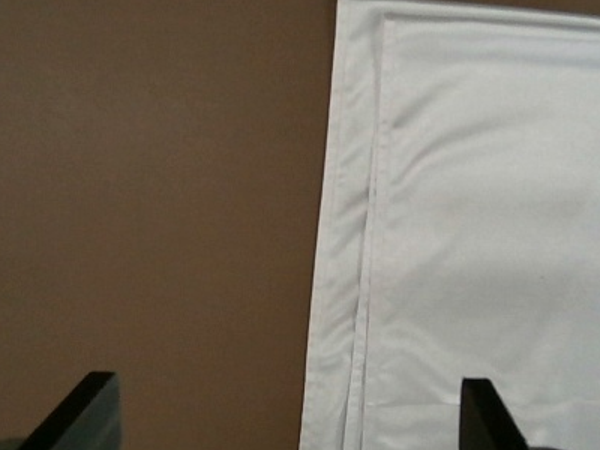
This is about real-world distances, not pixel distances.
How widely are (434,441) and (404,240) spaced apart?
190mm

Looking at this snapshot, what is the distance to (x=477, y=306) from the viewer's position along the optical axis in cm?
53.3

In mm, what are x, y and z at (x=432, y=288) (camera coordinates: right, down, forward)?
(121, 58, 530)

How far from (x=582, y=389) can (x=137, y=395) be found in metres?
0.41

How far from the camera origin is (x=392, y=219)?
20.55 inches

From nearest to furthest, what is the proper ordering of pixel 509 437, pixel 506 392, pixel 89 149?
pixel 509 437 → pixel 89 149 → pixel 506 392

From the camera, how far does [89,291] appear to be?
1.716ft

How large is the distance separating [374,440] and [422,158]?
0.860 feet

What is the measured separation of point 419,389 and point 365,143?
23.1cm

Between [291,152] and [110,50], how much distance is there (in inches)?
7.07

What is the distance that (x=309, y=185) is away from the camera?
0.52 meters

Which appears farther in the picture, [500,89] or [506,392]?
[506,392]

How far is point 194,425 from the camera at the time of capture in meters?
0.54

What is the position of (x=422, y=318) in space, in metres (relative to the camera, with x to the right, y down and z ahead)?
(0.112, 0.085, 0.533)

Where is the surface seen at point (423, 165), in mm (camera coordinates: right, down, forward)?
(112, -54, 517)

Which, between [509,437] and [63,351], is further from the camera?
[63,351]

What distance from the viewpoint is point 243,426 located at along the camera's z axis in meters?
0.54

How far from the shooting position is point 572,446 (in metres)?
0.55

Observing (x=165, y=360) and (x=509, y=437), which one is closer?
(x=509, y=437)

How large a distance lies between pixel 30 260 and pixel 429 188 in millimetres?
357

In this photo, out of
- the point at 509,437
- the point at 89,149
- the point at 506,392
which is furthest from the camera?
the point at 506,392

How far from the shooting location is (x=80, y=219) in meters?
0.52

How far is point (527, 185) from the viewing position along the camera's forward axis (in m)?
0.52
